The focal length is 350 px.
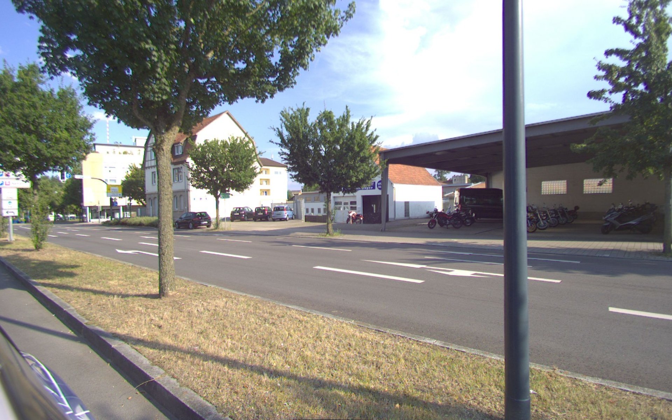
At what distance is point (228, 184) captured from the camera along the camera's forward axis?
1066 inches

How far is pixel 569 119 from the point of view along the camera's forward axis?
15.2 m

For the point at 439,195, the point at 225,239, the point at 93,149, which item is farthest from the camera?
the point at 439,195

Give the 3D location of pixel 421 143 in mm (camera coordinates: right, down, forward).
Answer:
(5032, -3528, 19446)

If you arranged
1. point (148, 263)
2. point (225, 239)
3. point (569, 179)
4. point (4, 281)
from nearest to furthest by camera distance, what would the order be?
1. point (4, 281)
2. point (148, 263)
3. point (225, 239)
4. point (569, 179)

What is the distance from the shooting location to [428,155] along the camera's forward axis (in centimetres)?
2315

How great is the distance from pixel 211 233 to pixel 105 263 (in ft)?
53.4

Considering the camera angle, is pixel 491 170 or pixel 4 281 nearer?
pixel 4 281

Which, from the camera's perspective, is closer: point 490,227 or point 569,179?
point 490,227

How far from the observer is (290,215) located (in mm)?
36069

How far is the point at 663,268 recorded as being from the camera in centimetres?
826

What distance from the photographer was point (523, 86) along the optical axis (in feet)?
6.30

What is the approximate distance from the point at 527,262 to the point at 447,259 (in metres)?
2.09

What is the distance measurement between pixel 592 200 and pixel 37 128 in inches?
1469

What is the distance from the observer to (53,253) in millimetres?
12064

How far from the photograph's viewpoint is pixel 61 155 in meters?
11.6

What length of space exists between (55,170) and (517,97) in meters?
15.3

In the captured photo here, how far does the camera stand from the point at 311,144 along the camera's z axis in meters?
19.4

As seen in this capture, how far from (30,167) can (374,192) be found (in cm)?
2648

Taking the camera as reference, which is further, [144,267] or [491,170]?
[491,170]

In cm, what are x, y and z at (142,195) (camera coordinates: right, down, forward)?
(-2655, -190, 4930)

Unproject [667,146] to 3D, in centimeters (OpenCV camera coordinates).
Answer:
(986, -178, 1023)

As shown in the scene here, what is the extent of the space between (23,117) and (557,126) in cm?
2014
